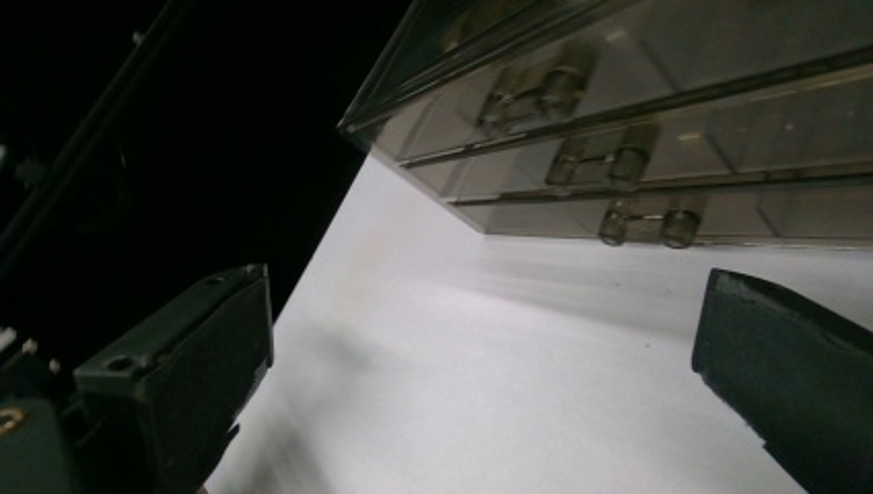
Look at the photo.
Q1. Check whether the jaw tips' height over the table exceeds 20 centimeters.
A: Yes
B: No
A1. B: No

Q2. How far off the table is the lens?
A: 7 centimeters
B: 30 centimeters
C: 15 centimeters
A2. C: 15 centimeters

